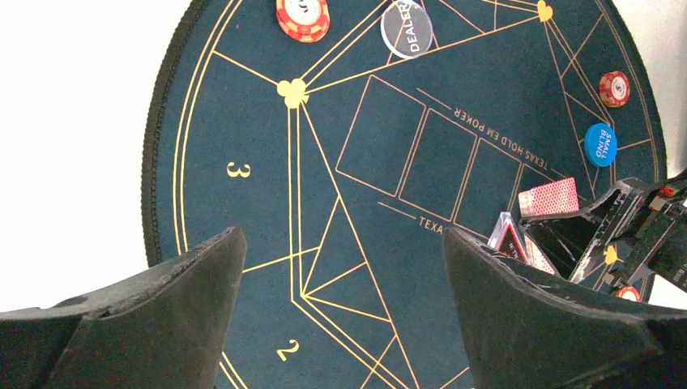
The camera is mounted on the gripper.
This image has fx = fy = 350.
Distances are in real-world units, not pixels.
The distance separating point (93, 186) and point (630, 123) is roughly 56 centimetres.
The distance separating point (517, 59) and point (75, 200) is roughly 40 centimetres.
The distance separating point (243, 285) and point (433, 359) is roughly 19 centimetres.
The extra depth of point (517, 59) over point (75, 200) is 14 centimetres.
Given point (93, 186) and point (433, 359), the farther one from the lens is point (433, 359).
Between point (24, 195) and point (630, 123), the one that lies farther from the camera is point (630, 123).
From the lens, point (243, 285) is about 26 centimetres away.
